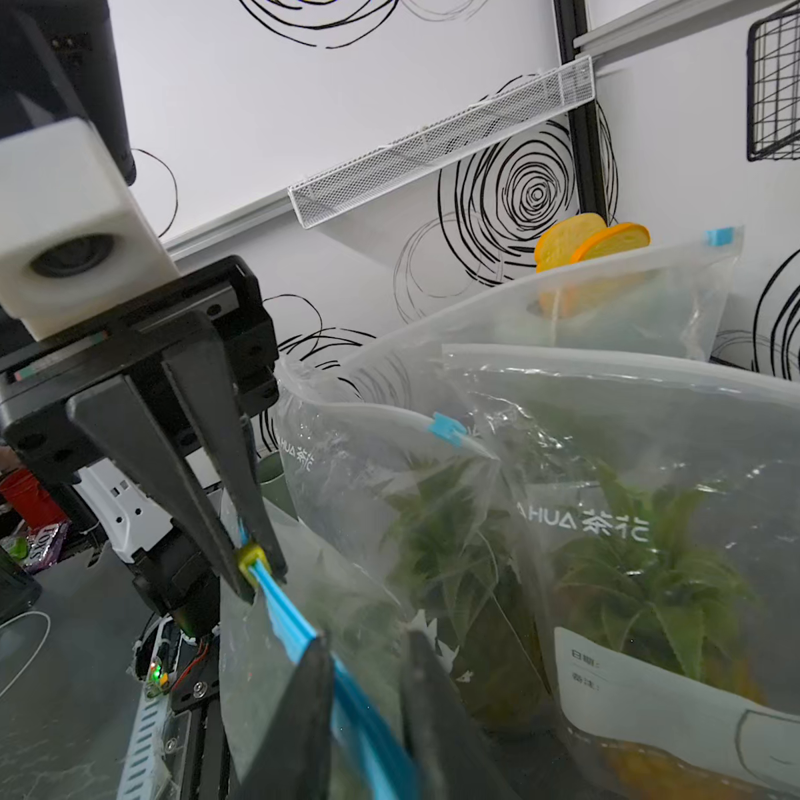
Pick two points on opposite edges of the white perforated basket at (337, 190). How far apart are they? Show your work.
Physical size ~ 46.5 cm
Edges: (294, 209), (593, 74)
Apparent size = sqrt((593 - 294)**2 + (209 - 74)**2) = 328 px
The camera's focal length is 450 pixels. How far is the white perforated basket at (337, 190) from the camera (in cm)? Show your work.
Distance from the camera = focal length * physical size / apparent size = 450 * 46.5 / 328 = 63.8 cm
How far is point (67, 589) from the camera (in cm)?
73.4
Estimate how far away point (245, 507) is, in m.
0.14
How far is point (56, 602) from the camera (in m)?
0.71
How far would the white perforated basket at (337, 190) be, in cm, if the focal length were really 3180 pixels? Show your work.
Distance from the camera = focal length * physical size / apparent size = 3180 * 46.5 / 328 = 450.8 cm
